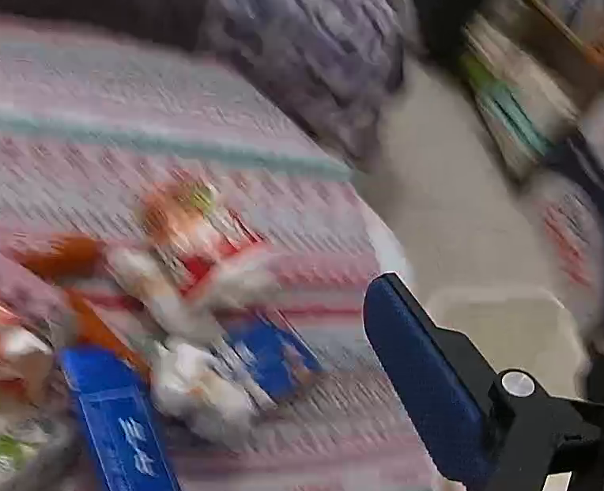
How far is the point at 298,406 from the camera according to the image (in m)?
0.326

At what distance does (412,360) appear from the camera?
98 millimetres

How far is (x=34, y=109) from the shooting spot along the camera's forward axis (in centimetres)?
36.3

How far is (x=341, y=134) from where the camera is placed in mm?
605

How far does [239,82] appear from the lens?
516mm

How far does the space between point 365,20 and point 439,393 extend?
58.2 cm

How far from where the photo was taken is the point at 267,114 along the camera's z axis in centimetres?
49.9

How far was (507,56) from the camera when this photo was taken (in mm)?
1129

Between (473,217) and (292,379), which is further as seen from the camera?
(473,217)

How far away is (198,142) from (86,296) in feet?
0.598

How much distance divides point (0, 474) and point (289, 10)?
545 mm

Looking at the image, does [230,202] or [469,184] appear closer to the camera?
[230,202]

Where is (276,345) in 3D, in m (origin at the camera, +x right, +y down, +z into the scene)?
(-0.015, 0.068, 0.325)

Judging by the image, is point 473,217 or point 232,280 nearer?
point 232,280

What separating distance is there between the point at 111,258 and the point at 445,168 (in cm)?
87.6

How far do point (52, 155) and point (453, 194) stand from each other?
32.91 inches

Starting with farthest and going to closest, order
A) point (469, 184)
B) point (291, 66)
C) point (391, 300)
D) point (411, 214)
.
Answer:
point (469, 184), point (411, 214), point (291, 66), point (391, 300)

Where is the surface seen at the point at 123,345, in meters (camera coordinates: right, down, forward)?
(-0.103, 0.063, 0.277)

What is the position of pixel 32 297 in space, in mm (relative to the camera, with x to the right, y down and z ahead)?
(-169, 40, 278)

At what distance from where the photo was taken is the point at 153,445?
0.219 m

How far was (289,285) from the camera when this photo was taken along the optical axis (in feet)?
1.244

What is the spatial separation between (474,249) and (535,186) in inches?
10.57

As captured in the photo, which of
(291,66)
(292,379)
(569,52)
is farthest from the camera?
(569,52)
